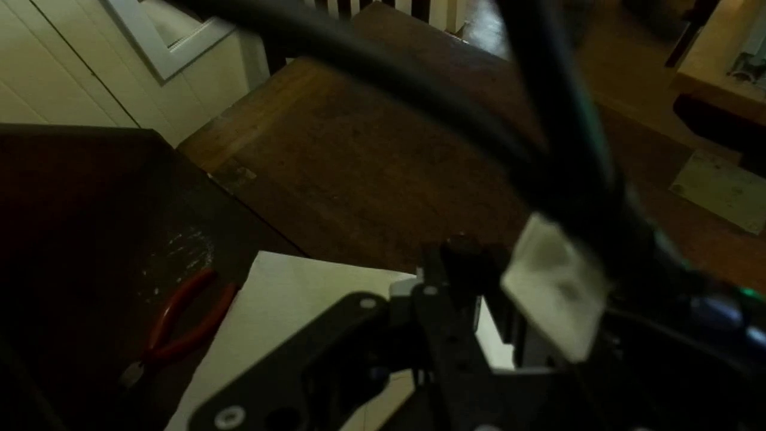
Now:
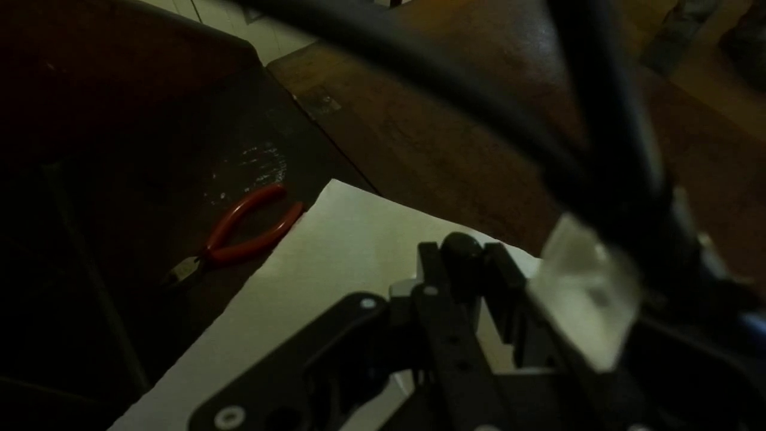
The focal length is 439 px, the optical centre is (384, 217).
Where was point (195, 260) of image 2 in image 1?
[139, 364]
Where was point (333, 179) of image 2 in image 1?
[260, 251]
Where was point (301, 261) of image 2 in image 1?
[244, 341]
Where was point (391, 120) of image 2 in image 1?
[306, 178]
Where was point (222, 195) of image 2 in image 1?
[156, 291]
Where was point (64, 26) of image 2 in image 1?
out of view
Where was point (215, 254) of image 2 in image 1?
[158, 353]
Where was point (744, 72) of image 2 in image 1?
[648, 25]
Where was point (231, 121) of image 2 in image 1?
[152, 213]
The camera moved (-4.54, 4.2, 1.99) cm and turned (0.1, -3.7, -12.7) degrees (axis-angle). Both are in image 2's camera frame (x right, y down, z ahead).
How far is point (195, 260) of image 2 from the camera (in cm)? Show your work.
Same point in image 1: (139, 364)
Lens distortion: small
Corrected for the turn = (139, 364) rotated by (-0.1, 3.7, 12.7) degrees = (150, 307)
Shift in y = 307 - 260 = 47 px
Pixels from centre = 307 - 217 = 90 px
Depth = (focal length * move down - pixels from centre * move ahead) / shift = (439 * 4.2 - 90 * 1.99) / 47 = (1843.8 - 179.1) / 47 = 1664.7 / 47 = 35.4 cm
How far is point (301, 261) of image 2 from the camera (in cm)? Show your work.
Same point in image 1: (244, 341)
Lens distortion: small
Corrected for the turn = (244, 341) rotated by (-0.1, 3.7, 12.7) degrees = (251, 309)
Shift in x = 251 - 301 = -50 px
Pixels from centre = 251 - 384 = -133 px
Depth = (focal length * move right - pixels from centre * move ahead) / shift = (439 * (-4.54) - (-133) * 1.99) / (-50) = (-1993.06 - (-264.67)) / (-50) = -1728.39 / (-50) = 34.6 cm
